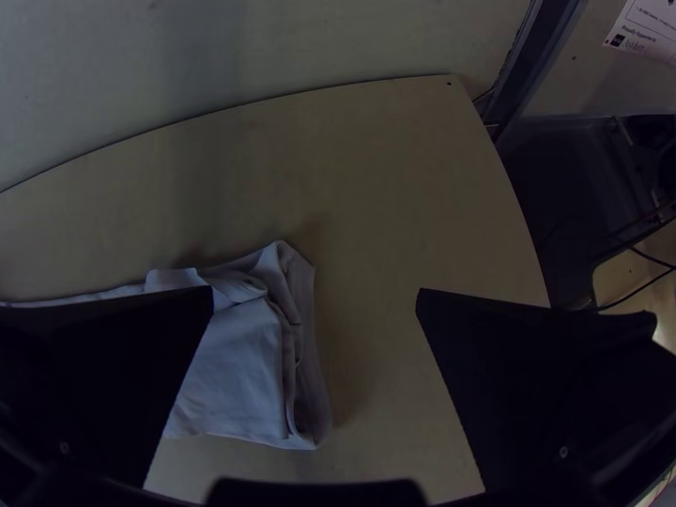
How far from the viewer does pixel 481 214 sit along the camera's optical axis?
0.358 meters

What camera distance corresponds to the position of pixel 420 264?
345 mm

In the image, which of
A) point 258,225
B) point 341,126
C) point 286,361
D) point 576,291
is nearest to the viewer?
point 286,361

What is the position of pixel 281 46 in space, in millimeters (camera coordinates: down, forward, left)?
(-253, 333, 67)

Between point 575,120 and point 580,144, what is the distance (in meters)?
0.883

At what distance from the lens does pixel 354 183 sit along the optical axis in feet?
1.208

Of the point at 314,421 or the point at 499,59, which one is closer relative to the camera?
the point at 314,421

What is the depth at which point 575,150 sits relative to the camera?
1.174 meters

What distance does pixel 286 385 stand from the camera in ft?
0.912

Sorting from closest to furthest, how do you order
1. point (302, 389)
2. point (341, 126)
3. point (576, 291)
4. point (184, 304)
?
point (184, 304) < point (302, 389) < point (341, 126) < point (576, 291)

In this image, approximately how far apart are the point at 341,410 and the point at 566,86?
0.691 meters

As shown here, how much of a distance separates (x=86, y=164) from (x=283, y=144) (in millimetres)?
325

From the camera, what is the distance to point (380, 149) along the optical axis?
37.9cm

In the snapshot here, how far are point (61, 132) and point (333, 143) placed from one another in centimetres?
43.9

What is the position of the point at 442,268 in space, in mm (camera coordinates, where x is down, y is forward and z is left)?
(19, 343, -115)

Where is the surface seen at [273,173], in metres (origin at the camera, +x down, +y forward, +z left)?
(-0.095, 0.372, 0.077)

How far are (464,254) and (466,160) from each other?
0.408 ft

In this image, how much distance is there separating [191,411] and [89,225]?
0.945 ft

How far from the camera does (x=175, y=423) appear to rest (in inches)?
11.27

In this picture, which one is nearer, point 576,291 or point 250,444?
point 250,444

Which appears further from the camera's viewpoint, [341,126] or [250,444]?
[341,126]

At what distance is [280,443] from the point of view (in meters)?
0.271

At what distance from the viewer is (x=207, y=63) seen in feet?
1.079
